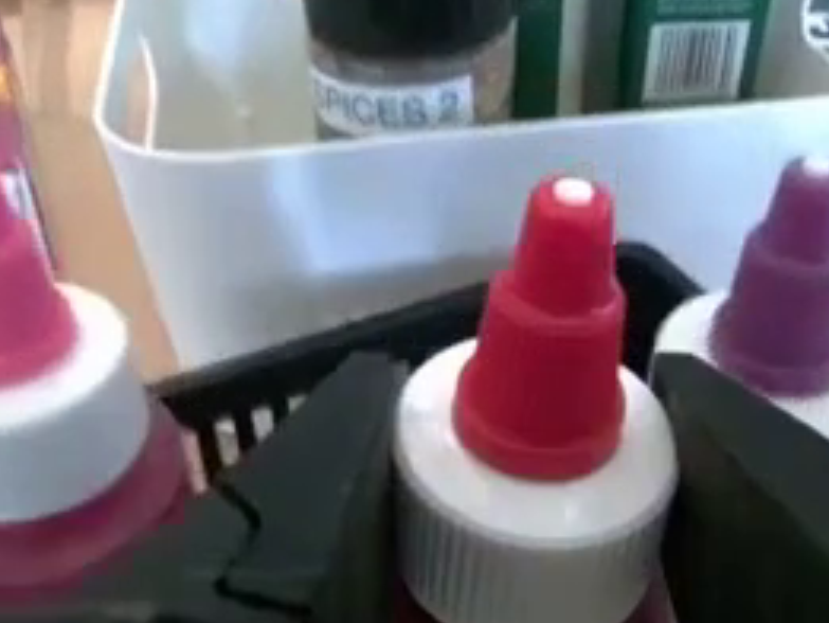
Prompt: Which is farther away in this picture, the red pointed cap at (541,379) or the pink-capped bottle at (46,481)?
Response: The pink-capped bottle.

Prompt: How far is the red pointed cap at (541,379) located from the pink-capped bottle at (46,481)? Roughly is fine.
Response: 61 mm.

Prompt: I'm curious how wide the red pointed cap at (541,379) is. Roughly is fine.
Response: 11 mm.

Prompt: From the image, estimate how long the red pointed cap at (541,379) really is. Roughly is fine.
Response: 25 mm.

